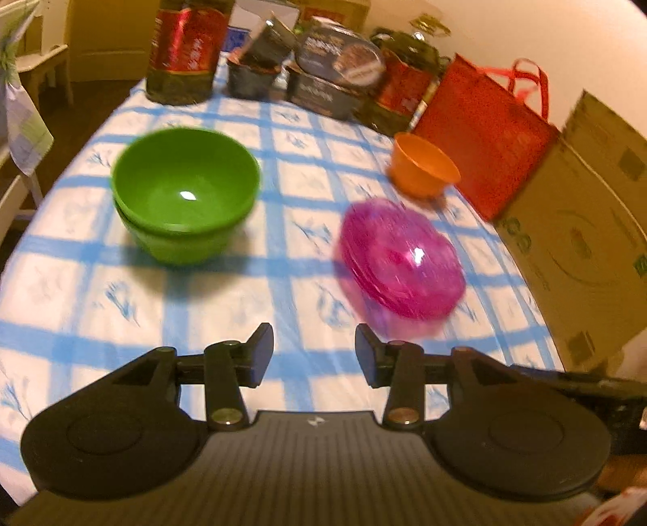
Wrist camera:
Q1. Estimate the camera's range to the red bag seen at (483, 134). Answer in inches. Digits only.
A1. 22.2

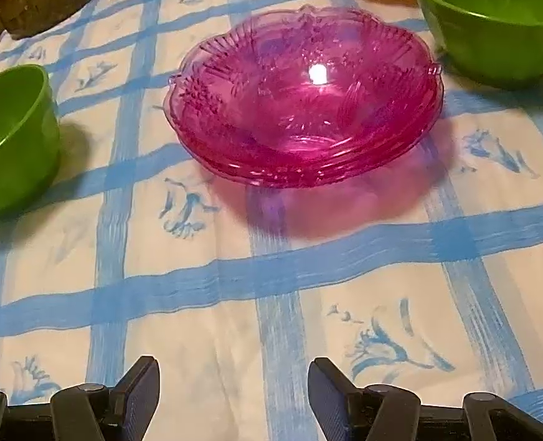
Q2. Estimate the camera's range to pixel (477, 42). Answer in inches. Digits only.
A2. 11.4

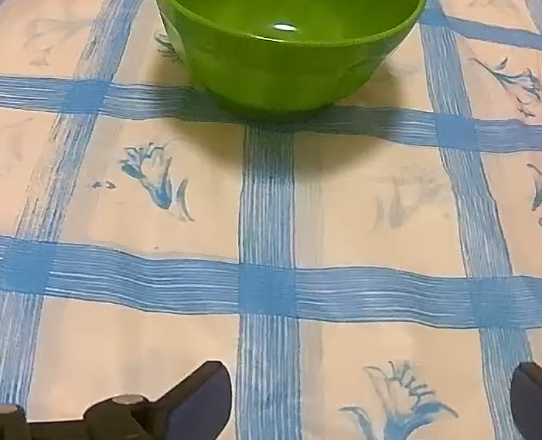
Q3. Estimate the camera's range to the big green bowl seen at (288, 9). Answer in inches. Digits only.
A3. 13.8

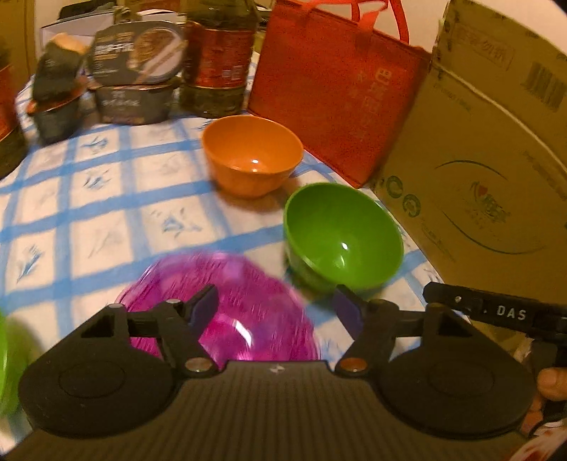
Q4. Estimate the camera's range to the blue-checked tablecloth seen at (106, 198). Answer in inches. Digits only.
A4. 12.7

